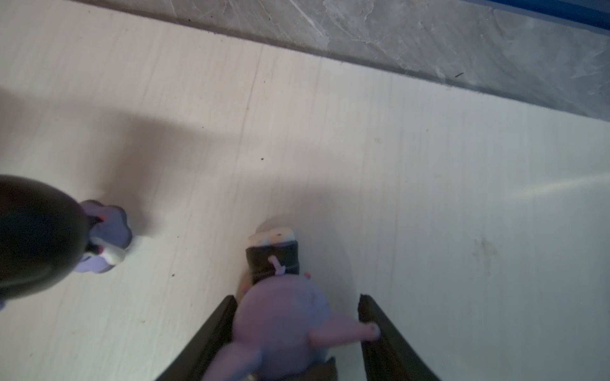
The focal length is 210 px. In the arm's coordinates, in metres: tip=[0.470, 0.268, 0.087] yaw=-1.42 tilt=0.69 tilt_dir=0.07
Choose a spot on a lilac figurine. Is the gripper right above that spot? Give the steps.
Lilac figurine: at (111, 236)
Where the gripper would land: (299, 307)
Error right in the picture ≈ -0.078 m
Error up in the picture ≈ 0.028 m
Picture right, in the arm's axes = (cos(yaw), sin(yaw)) = (cos(-1.42), sin(-1.42)) = (0.150, -0.989)
Picture up, in the arm's axes = (-sin(yaw), cos(yaw)) = (0.989, 0.150)
Move = error right × picture right + error up × picture up = -0.078 × (0.150, -0.989) + 0.028 × (0.989, 0.150) = (0.016, 0.081) m
New position = tip + move = (0.470, 0.268) + (0.016, 0.081) = (0.486, 0.349) m
Length of the move = √(0.016² + 0.081²) = 0.083 m
Lined up (within 0.02 m)? 0.083 ≥ 0.02, so no
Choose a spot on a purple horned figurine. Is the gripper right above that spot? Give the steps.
Purple horned figurine: at (287, 326)
Where the gripper would land: (299, 307)
Error right in the picture ≈ -0.007 m
Error up in the picture ≈ 0.003 m
Picture right, in the arm's axes = (cos(yaw), sin(yaw)) = (cos(-1.42), sin(-1.42)) = (0.150, -0.989)
Picture up, in the arm's axes = (-sin(yaw), cos(yaw)) = (0.989, 0.150)
Move = error right × picture right + error up × picture up = -0.007 × (0.150, -0.989) + 0.003 × (0.989, 0.150) = (0.002, 0.007) m
New position = tip + move = (0.470, 0.268) + (0.002, 0.007) = (0.472, 0.275) m
Length of the move = √(0.002² + 0.007²) = 0.007 m
Lined up (within 0.02 m)? 0.007 < 0.02, so yes
